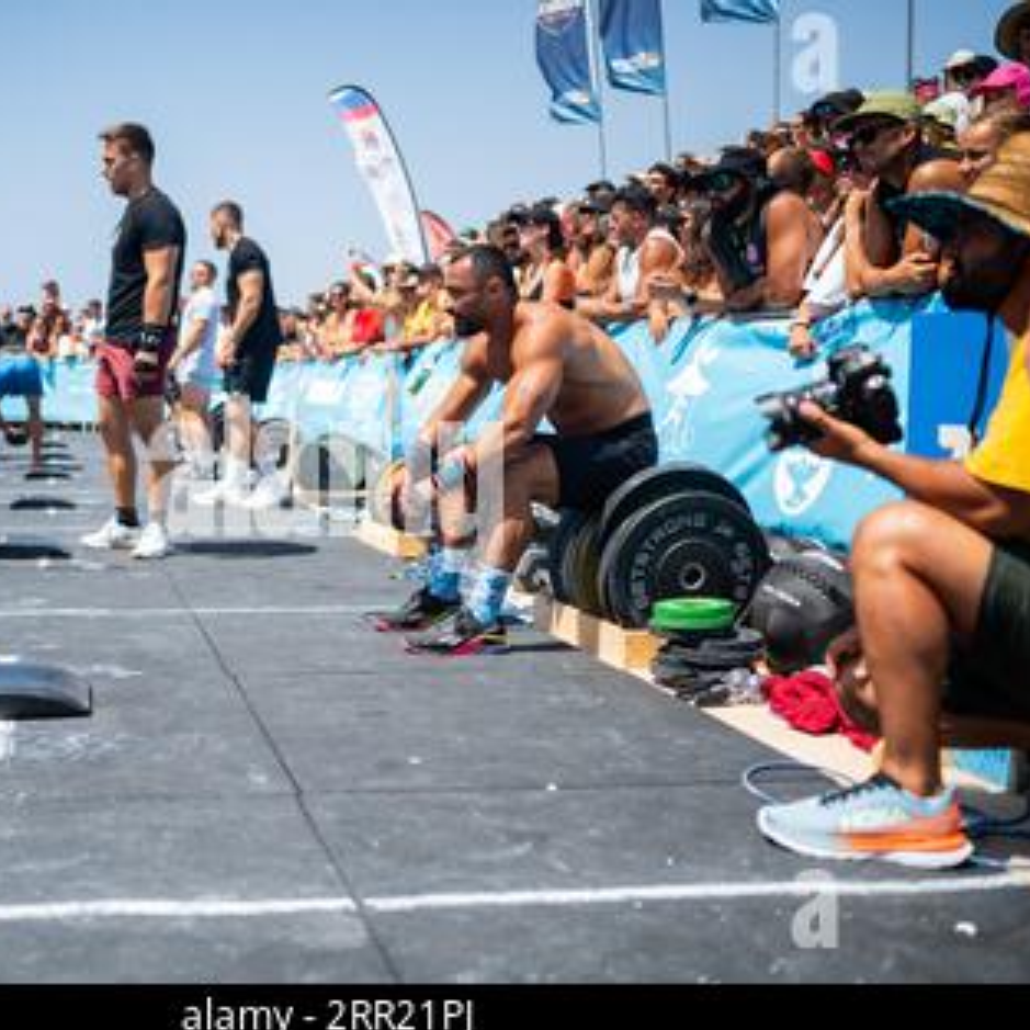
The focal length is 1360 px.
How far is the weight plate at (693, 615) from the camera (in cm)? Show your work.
Edges: (649, 616), (738, 615)
True span: about 33.3 cm
Apparent span = sqrt((738 - 649)^2 + (616 - 615)^2) = 89 px
Distance from the camera = focal length * true span / apparent span = 1360 * 33.3 / 89 = 508.9 cm
